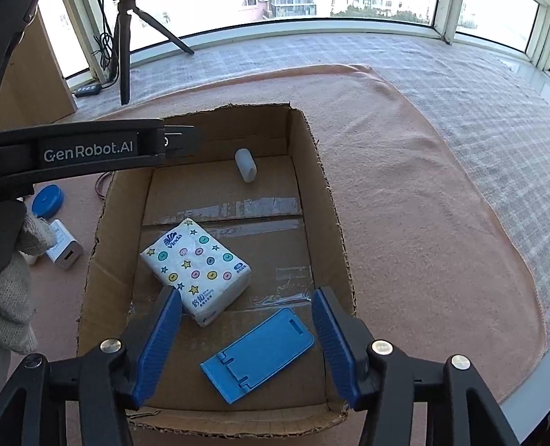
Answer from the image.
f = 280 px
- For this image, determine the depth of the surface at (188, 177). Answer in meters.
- Somewhere near 0.283 m.
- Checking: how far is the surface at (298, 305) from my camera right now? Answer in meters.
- Approximately 0.213 m.
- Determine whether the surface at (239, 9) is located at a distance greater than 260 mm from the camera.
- Yep.
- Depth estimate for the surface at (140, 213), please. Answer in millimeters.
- I'd say 250 mm.
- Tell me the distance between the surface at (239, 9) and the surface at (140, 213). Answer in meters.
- approx 0.504 m
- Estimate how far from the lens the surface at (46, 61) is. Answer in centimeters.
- Around 30.0 cm.
